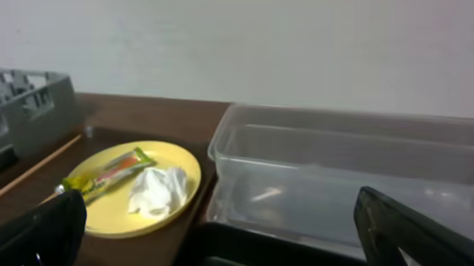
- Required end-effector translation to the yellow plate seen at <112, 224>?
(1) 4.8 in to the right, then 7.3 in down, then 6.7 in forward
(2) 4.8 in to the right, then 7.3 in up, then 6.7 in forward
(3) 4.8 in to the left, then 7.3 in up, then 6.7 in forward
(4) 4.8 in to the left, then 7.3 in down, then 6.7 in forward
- (4)
